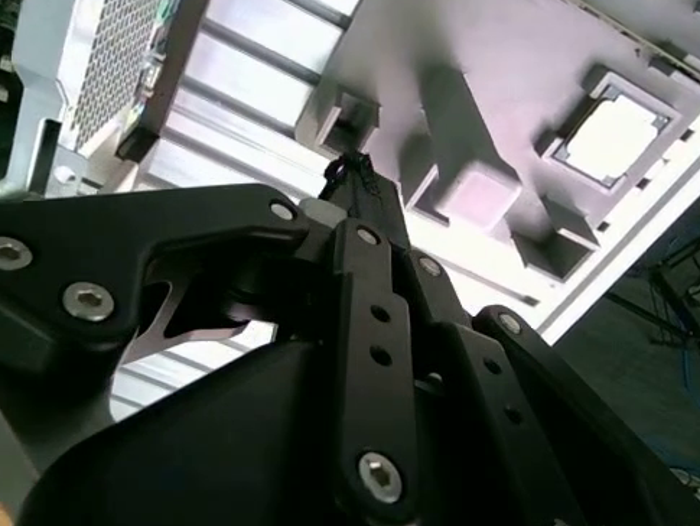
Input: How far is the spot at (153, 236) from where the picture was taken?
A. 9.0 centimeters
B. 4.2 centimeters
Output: A
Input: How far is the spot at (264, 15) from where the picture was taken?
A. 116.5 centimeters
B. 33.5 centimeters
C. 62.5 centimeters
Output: B
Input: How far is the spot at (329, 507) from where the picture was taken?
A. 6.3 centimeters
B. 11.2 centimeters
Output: A
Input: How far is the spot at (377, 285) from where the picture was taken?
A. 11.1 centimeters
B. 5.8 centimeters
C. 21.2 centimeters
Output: A
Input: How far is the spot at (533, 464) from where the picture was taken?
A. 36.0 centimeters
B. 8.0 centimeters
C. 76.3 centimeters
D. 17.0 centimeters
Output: B
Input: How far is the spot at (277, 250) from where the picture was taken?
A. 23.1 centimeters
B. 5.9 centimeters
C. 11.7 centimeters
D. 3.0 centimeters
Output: C
